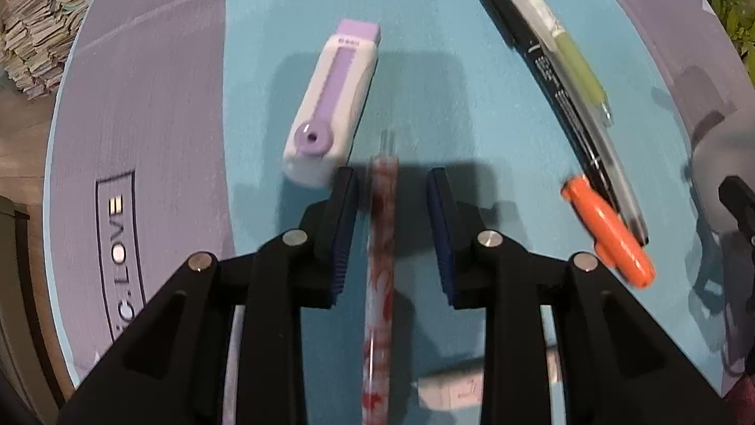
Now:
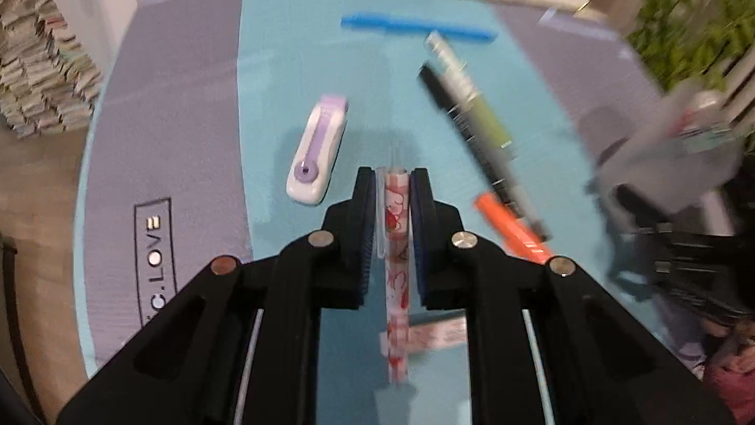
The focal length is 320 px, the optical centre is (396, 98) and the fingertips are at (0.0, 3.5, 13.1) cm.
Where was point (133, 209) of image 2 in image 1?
[95, 186]
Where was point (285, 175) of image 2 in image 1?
[282, 140]
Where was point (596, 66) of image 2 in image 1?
[683, 15]
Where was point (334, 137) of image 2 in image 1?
[360, 81]
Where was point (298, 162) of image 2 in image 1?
[300, 124]
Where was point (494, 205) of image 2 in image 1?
[587, 194]
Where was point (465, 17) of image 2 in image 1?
out of view
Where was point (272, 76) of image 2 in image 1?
out of view
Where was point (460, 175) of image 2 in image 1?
[544, 146]
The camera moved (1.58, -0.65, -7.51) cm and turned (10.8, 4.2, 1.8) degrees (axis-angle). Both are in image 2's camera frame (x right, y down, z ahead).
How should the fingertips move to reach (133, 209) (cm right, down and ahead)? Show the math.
Same point in image 1: (95, 186)
Lens distortion: too large to triangulate
Depth by eye ≈ 17.0 cm
Right of the camera ≈ -20.1 cm
Down from the camera ≈ 8.5 cm
From the fingertips = (right, down, depth) − fingertips = (-20.1, 8.5, 17.0) − (0.0, 3.5, 13.1) = (-20.1, 5.0, 3.9) cm
Between the fingers? no
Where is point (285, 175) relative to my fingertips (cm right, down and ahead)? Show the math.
Same point in image 1: (282, 140)
Lens distortion: too large to triangulate
Depth by eye ≈ 20.2 cm
Right of the camera ≈ -7.6 cm
Down from the camera ≈ 5.2 cm
From the fingertips = (right, down, depth) − fingertips = (-7.6, 5.2, 20.2) − (0.0, 3.5, 13.1) = (-7.6, 1.7, 7.1) cm
Between the fingers? no
